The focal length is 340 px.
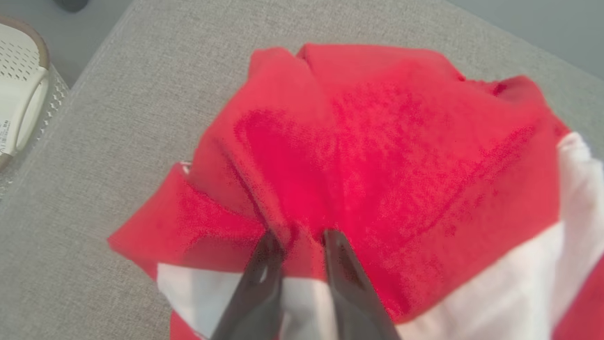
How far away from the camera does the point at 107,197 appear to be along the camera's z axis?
7.10 inches

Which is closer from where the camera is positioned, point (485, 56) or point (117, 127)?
point (117, 127)

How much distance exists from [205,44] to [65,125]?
93mm

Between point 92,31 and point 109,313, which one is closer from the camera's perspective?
point 109,313

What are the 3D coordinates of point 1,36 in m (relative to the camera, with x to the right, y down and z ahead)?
(-0.416, -0.185, 0.486)

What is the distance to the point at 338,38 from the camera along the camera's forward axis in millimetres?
235

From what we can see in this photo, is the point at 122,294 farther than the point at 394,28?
No

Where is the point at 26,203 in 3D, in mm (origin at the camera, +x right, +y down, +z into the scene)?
(-145, 17, 177)

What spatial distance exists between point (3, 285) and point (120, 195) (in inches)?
2.79

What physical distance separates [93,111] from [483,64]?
258 millimetres

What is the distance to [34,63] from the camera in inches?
19.86

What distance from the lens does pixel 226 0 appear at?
0.237m

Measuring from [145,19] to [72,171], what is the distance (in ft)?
0.348

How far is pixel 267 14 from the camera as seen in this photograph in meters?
0.235

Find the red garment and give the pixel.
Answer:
(394, 157)

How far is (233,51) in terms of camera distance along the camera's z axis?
0.722ft

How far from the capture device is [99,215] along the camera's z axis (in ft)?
0.579

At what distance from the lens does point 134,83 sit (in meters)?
0.207
